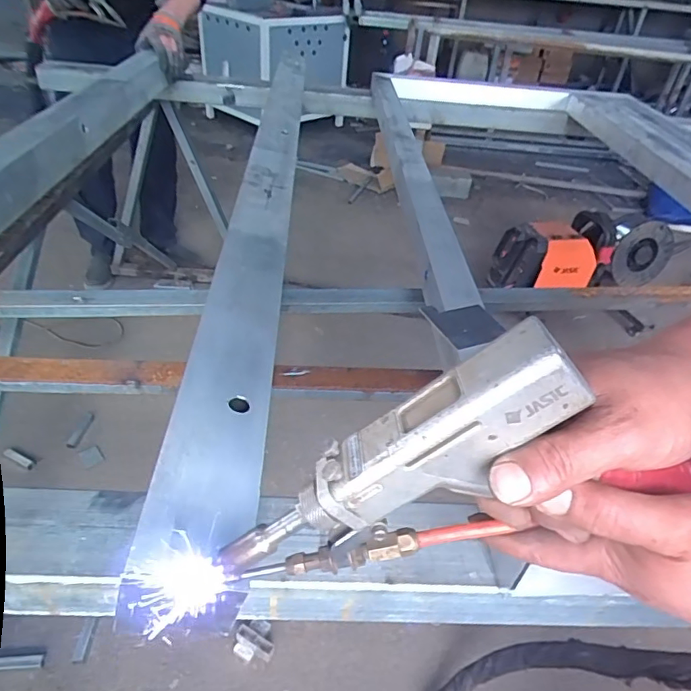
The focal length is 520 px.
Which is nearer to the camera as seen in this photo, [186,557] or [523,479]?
[523,479]

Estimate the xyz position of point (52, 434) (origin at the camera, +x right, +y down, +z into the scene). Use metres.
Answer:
(-0.849, 0.258, 1.499)

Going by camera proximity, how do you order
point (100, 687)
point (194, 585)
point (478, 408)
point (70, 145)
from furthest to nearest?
point (100, 687) → point (70, 145) → point (194, 585) → point (478, 408)

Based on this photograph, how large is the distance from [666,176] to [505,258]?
951 mm

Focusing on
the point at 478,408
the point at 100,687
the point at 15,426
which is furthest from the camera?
the point at 15,426

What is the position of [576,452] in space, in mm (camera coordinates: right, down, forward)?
(100, 46, 223)

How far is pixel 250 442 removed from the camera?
15.96 inches

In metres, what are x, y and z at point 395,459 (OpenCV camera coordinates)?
(0.023, 0.052, 0.236)

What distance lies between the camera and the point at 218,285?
1.765ft

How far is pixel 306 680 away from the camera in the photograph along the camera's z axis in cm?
106.4

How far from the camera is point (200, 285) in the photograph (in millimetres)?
2263

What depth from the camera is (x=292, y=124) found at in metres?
1.05

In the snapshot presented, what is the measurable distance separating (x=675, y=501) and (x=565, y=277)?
1958mm

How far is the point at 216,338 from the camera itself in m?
0.47

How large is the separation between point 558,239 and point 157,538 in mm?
1985

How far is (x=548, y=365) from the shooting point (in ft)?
0.69

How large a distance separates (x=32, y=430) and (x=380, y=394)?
128.4 centimetres

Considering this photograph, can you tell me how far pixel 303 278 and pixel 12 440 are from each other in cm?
127.9

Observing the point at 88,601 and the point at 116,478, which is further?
the point at 116,478

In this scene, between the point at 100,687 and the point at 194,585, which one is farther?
the point at 100,687

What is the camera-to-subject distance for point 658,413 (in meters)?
0.22

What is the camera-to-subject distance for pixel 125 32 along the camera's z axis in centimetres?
148.2

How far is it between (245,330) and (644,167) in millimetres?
1195
